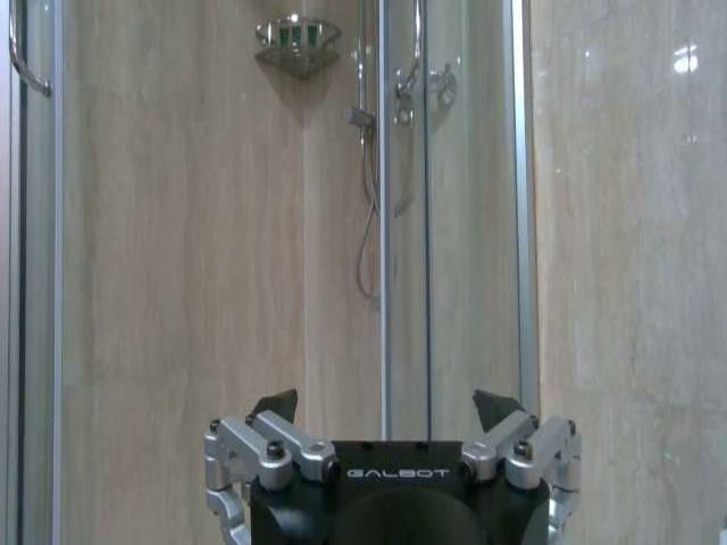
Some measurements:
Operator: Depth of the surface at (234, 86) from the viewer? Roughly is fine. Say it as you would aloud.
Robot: one thousand two hundred seventy-six millimetres
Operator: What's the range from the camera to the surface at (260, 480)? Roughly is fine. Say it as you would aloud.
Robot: one hundred thirty millimetres
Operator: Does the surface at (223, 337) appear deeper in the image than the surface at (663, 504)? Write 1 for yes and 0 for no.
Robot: 1
